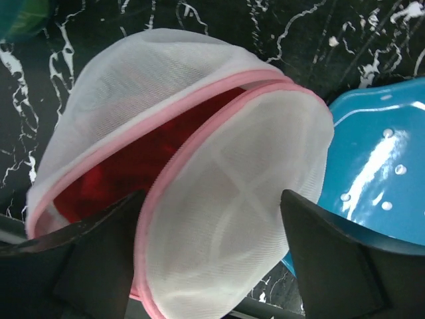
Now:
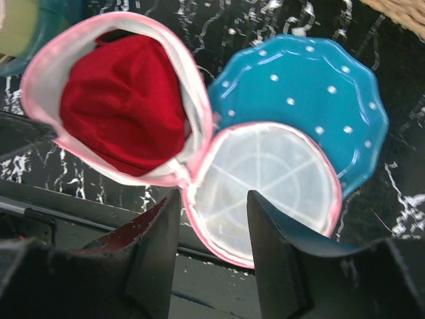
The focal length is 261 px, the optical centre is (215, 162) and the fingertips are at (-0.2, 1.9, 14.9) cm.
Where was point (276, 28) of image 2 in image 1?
[405, 51]
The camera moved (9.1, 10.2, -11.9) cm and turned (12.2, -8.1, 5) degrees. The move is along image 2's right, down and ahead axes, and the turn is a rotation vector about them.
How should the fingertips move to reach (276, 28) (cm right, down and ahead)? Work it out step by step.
Same point in image 1: (405, 51)
Lens distortion: small
Corrected for the turn = (405, 51) rotated by (-12.2, 8.1, -5) degrees = (441, 85)
Disparity in x = 441 − 276 = 165 px
Pixels from centre = 441 − 215 = 226 px
Depth = (focal length × move right − pixels from centre × move ahead) ÷ disparity = (261 × 9.1 − 226 × (-11.9)) ÷ 165 = (2375.1 − (-2689.4)) ÷ 165 = 5064.5 ÷ 165 = 30.7 cm
Right of the camera ≈ 7.3 cm
Down from the camera ≈ -15.9 cm
Offset = (right, down, depth) − fingertips = (7.3, -15.9, 30.7) − (-0.2, 1.9, 14.9) = (7.5, -17.8, 15.8) cm
Is that point where the fingertips would close? no
